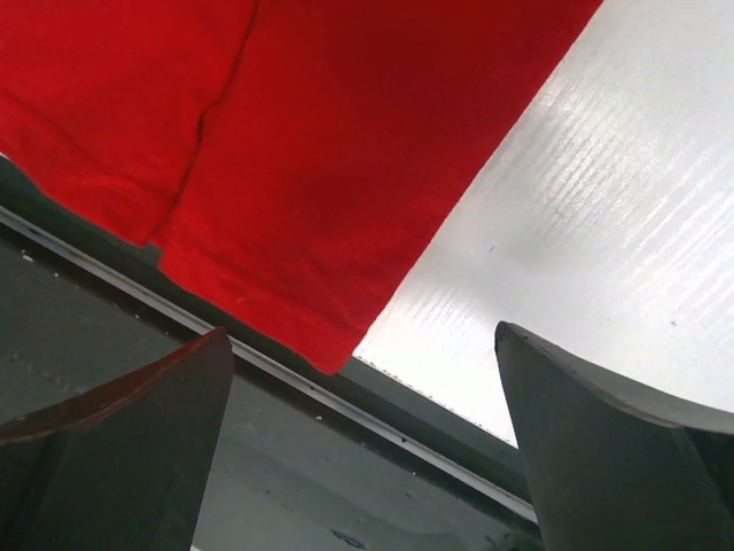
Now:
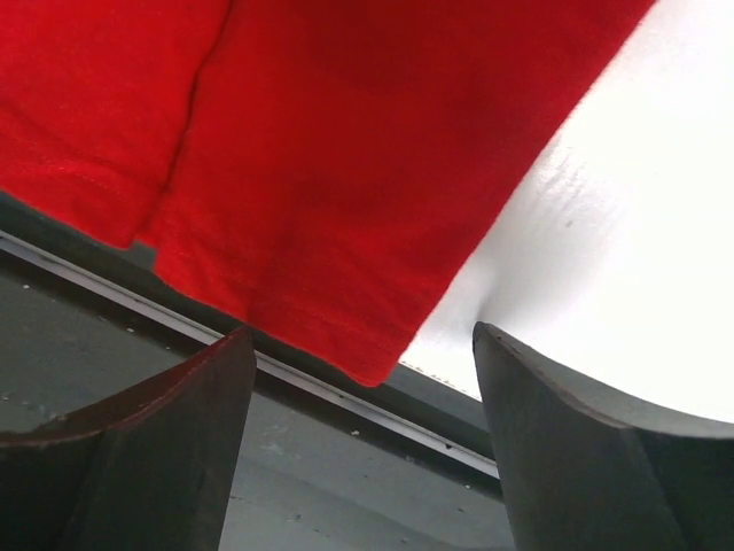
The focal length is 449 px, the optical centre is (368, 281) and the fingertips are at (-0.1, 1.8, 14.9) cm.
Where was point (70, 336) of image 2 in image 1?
[88, 319]
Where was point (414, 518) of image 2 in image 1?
[368, 500]
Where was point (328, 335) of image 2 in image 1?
[295, 329]
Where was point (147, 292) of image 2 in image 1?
[153, 285]
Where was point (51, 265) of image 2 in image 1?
[77, 259]
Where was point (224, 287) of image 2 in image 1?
[214, 284]
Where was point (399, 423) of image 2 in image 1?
[357, 412]
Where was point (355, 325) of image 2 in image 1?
[316, 321]
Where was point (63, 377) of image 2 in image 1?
[79, 353]
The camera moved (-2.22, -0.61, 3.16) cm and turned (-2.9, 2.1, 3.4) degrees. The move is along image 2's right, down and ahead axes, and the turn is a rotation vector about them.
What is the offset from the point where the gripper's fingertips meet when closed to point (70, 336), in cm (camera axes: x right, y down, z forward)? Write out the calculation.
Match in image 1: (88, 319)
Lens distortion: small
With the camera's turn undone = (88, 319) rotated by (2.9, -2.1, -3.4) degrees = (68, 314)
Disparity in y = 314 - 336 = -22 px
Pixels from centre = 314 - 281 = 33 px
Depth = (focal length * move down - pixels from centre * move ahead) / disparity = (449 * (-0.61) - 33 * 3.16) / (-22) = (-273.89 - 104.28) / (-22) = -378.17 / (-22) = 17.2 cm
Right of the camera: about -11.6 cm
Down from the camera: about 2.1 cm
Offset = (right, down, depth) - fingertips = (-11.6, 2.1, 17.2) - (-0.1, 1.8, 14.9) = (-11.5, 0.3, 2.3) cm
Between the fingers? no
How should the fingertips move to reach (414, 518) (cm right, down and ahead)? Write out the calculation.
Match in image 1: (368, 500)
Lens distortion: small
With the camera's turn undone = (368, 500) rotated by (2.9, -2.1, -3.4) degrees = (364, 473)
Disparity in x = 364 - 414 = -50 px
Pixels from centre = 364 - 368 = -4 px
Depth = (focal length * move right - pixels from centre * move ahead) / disparity = (449 * (-2.22) - (-4) * 3.16) / (-50) = (-996.78 - (-12.64)) / (-50) = -984.14 / (-50) = 19.7 cm
Right of the camera = (x - centre x) * depth / focal length = (414 - 368) * 19.7 / 449 = 2.0 cm
Down from the camera = (y - centre y) * depth / focal length = (518 - 281) * 19.7 / 449 = 10.4 cm
Offset = (right, down, depth) - fingertips = (2.0, 10.4, 19.7) - (-0.1, 1.8, 14.9) = (2.1, 8.6, 4.8) cm
Between the fingers? no
